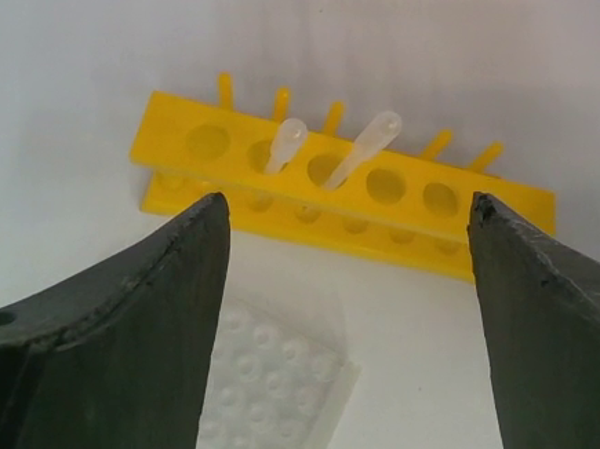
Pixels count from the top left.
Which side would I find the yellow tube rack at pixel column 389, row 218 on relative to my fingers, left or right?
Right
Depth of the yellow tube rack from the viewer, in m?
0.309 m
